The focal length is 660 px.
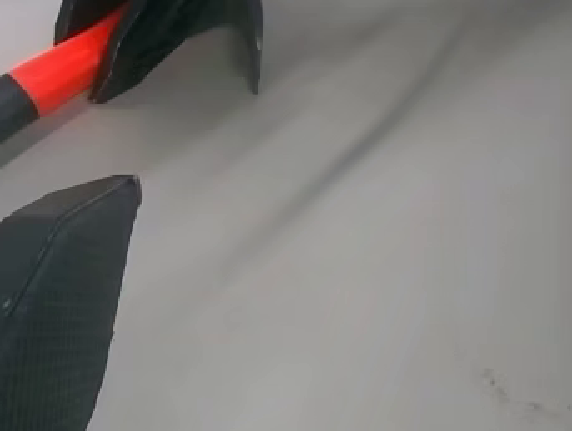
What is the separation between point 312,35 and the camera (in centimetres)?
28.8

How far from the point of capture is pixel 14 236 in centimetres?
7.4

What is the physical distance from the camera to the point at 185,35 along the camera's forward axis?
0.262 m

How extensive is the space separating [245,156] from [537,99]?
13.2 cm

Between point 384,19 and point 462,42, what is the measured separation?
0.038 m

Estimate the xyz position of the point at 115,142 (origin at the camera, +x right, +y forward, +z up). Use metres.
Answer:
(-0.065, 0.255, 0.028)

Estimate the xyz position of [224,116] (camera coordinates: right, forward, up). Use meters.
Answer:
(-0.025, 0.264, 0.040)

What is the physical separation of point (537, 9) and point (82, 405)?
0.298 m

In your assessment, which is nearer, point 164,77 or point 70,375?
point 70,375

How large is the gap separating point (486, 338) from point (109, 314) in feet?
0.549

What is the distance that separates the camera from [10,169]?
24.8cm

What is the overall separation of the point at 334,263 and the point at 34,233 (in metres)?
0.170

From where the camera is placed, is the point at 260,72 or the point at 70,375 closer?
the point at 70,375

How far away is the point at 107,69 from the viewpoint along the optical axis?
254mm

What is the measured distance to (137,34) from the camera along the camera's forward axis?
249 millimetres

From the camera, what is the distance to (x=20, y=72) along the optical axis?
0.245 meters

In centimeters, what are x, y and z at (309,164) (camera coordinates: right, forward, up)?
(0.9, 25.6, 2.0)

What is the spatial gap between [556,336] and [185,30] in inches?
7.07

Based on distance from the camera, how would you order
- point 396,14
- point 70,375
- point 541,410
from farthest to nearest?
point 396,14
point 541,410
point 70,375

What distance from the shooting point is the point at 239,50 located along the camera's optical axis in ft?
0.924

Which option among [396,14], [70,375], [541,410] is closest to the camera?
[70,375]

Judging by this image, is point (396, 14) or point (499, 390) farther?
point (396, 14)

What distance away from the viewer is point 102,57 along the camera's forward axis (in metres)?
0.256
